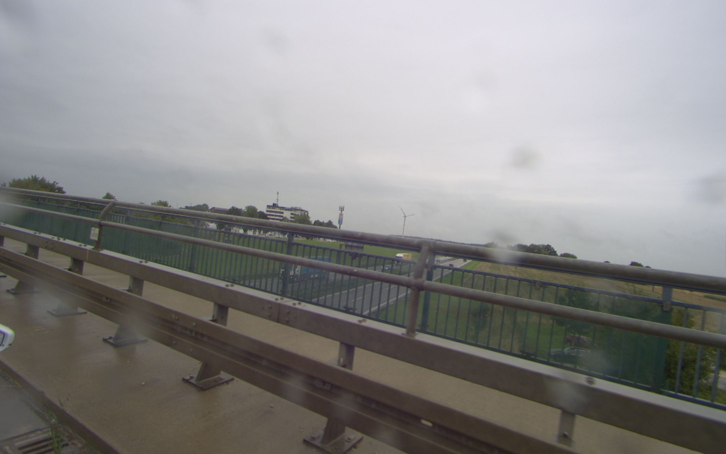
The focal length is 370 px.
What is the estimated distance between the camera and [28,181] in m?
73.2

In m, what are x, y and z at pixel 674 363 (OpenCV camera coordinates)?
(9.40, 3.67, 11.31)

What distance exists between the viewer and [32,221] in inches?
449

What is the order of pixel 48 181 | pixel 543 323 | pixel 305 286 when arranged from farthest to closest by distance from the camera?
1. pixel 48 181
2. pixel 305 286
3. pixel 543 323

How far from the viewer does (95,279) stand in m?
6.43

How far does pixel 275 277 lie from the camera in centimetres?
632

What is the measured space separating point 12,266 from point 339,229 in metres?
4.85

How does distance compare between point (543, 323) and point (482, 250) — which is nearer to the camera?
point (482, 250)

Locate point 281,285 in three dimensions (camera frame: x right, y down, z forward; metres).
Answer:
(-1.38, 0.78, 6.19)

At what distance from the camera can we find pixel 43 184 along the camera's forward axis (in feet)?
249

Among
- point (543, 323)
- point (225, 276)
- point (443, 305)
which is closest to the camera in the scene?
point (543, 323)

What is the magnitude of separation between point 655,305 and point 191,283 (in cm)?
1417

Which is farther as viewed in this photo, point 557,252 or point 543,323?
point 543,323

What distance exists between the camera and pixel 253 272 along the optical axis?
659cm

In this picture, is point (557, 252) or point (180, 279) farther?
point (180, 279)

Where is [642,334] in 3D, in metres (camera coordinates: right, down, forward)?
(2.79, 0.94, 3.75)

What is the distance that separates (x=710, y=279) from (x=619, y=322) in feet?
7.99

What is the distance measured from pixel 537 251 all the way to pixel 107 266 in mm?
4227

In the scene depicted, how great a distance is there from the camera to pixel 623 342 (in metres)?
3.84

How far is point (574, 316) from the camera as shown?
407 cm

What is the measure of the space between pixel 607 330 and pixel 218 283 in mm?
6121

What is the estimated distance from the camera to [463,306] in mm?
4695

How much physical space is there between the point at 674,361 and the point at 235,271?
1311cm
